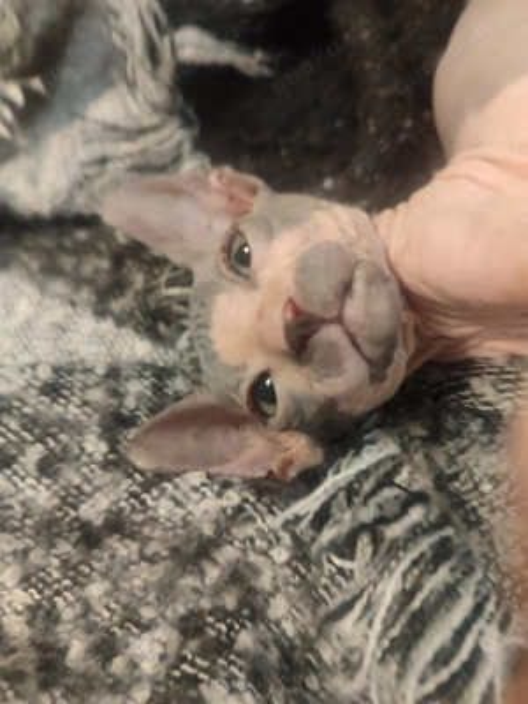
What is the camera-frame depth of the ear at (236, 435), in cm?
21.5
